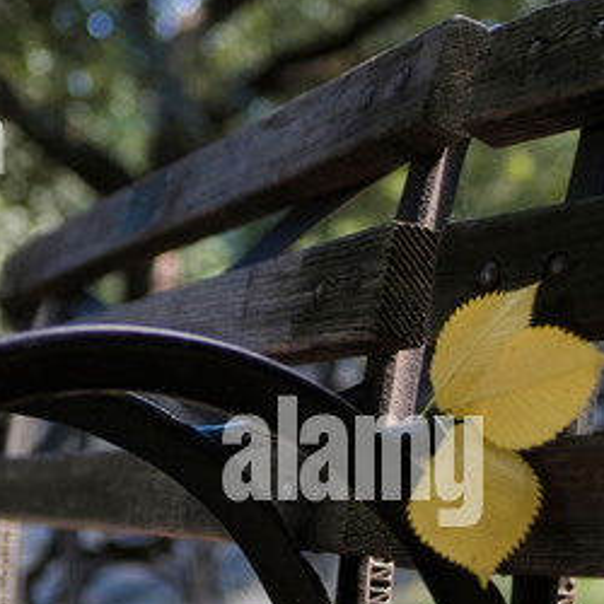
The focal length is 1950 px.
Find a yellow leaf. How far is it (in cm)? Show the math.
Position in the image: (496, 508)
Endpoints: (443, 556), (518, 455)
Size in the image = sqrt((518 - 443)**2 + (556 - 455)**2) = 126 px
Actual size ~ 7.0 cm
Depth = focal length * actual size / size in the image = 1950 * 7.0 / 126 = 108.3 cm
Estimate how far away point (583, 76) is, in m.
1.161
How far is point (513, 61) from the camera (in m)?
1.221
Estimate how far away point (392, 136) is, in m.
1.300
